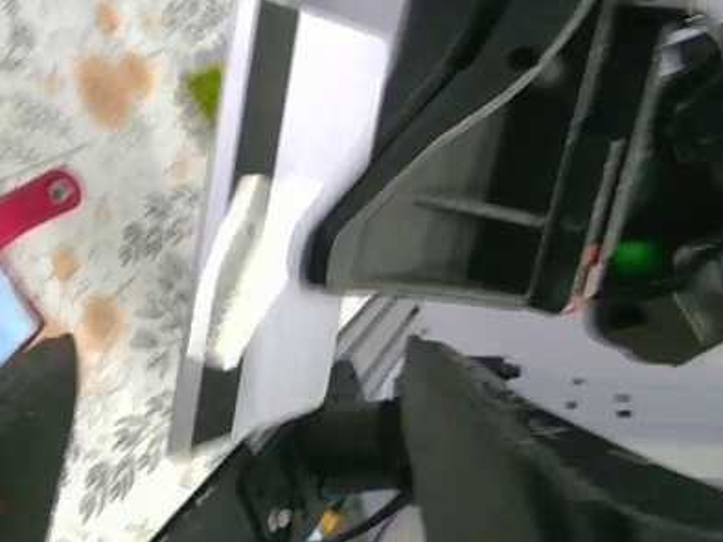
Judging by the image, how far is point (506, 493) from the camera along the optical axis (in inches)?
3.71

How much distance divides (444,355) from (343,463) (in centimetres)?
42.5

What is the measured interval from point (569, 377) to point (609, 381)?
0.92 inches

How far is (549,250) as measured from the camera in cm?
22.3

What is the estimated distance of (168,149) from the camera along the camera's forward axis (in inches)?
19.85

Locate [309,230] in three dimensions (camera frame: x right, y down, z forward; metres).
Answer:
(-0.011, -0.008, 0.166)

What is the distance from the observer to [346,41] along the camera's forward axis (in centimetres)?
15.9

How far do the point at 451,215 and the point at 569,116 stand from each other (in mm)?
42

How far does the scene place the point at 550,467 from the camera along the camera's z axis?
3.45 inches

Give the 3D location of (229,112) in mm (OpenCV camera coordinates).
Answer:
(-23, -27, 134)

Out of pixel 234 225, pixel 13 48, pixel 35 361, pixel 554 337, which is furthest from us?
pixel 554 337

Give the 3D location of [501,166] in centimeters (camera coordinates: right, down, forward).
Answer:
(3.7, -2.9, 22.2)

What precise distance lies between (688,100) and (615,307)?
3.54 inches

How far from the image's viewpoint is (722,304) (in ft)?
1.102

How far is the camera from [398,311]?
2.659 feet

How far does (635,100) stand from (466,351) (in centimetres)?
65.7

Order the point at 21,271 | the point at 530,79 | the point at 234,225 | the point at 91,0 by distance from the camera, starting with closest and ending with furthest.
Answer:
the point at 234,225, the point at 530,79, the point at 21,271, the point at 91,0

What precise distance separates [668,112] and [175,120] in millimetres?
334

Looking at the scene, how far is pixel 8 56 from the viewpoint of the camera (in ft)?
1.272

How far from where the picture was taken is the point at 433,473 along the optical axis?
0.421 feet

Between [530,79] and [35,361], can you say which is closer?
[35,361]

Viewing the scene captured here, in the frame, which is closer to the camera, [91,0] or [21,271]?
[21,271]
